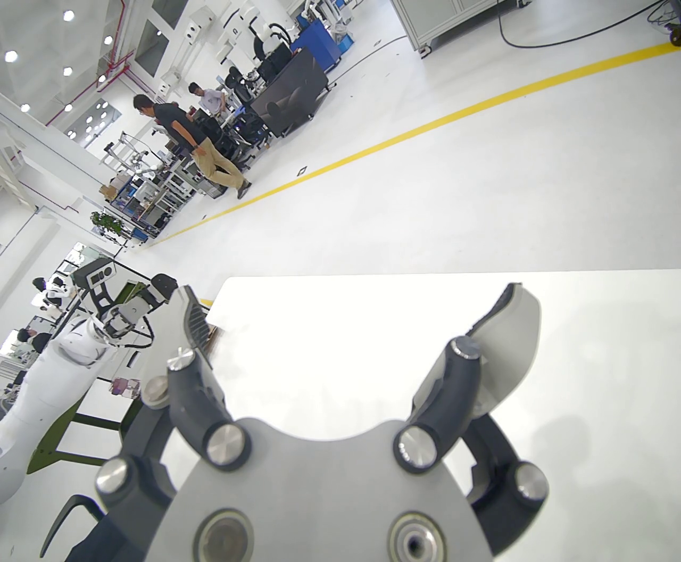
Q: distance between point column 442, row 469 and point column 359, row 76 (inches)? It comes to 155.9 in.
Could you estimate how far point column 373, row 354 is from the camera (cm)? 37.3 cm.
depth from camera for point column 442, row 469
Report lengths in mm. 50 mm from the camera.
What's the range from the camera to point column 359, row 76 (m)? Roughly 3.138 m.
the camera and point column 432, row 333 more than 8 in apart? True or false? true
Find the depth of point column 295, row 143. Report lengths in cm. 328.9 cm from the camera.
